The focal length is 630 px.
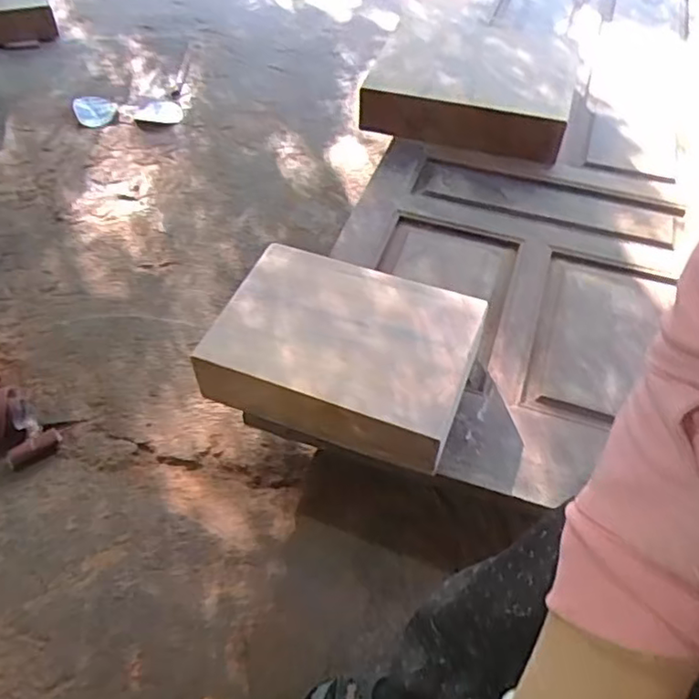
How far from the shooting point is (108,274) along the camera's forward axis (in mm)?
1694

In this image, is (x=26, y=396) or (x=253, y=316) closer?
(x=253, y=316)

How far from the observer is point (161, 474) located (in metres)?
1.285

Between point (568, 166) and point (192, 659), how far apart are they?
1346 mm

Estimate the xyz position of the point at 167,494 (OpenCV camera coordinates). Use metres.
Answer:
(-0.366, 0.291, 1.258)

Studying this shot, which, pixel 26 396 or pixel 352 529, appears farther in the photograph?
pixel 26 396

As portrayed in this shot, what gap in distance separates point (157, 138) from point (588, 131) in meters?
1.386

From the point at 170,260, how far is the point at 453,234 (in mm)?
799

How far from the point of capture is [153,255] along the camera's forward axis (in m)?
1.760

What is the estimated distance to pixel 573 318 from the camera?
1229mm

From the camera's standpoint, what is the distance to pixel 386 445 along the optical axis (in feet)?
3.254

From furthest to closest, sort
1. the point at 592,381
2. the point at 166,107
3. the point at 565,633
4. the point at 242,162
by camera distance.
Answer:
the point at 166,107 > the point at 242,162 > the point at 592,381 > the point at 565,633

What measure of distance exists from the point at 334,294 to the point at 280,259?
14.0cm

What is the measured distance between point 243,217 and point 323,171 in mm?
338

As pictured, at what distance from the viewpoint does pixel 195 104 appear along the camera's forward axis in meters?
2.333

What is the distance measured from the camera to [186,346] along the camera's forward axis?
60.35 inches

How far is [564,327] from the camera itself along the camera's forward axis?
3.986 ft

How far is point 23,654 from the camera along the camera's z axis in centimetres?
104.3

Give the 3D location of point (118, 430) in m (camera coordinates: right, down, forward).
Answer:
(-0.500, 0.175, 1.355)

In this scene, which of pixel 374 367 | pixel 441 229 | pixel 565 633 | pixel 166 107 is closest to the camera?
pixel 565 633

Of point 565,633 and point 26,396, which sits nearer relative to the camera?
point 565,633

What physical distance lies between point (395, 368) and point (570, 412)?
33.4cm

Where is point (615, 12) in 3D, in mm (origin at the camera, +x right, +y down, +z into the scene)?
(895, -1134, 2106)
